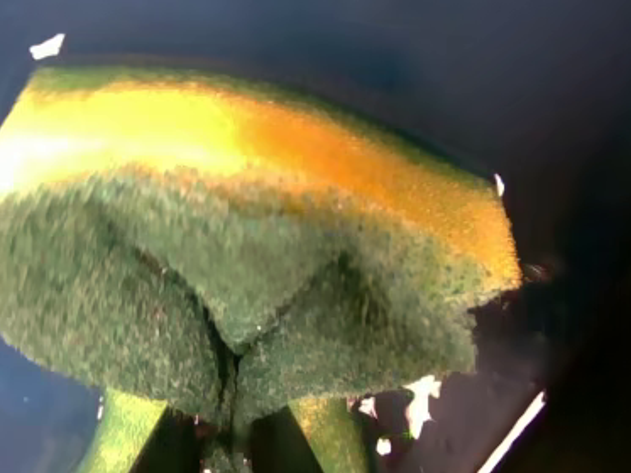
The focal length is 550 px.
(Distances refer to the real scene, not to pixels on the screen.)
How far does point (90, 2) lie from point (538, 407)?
114mm

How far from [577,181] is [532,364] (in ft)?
0.13

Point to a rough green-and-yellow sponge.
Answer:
(230,250)

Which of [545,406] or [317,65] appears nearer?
[317,65]

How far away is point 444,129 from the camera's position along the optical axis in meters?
0.09

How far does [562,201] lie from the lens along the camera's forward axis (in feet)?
0.33

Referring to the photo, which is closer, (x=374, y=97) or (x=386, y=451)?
(x=374, y=97)

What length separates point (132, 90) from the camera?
0.08m

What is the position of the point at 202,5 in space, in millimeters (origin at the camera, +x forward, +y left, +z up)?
(78, 17, 34)

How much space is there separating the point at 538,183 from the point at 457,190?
15 mm

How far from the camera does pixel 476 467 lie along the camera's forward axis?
125 millimetres

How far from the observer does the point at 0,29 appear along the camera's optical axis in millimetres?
76

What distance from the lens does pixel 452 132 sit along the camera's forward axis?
94 millimetres

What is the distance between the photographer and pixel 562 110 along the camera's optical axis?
94 mm

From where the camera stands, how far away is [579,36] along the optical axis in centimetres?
8.8

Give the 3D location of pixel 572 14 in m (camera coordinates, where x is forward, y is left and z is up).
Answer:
(0.087, -0.038, 0.033)

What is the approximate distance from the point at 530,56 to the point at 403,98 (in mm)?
20
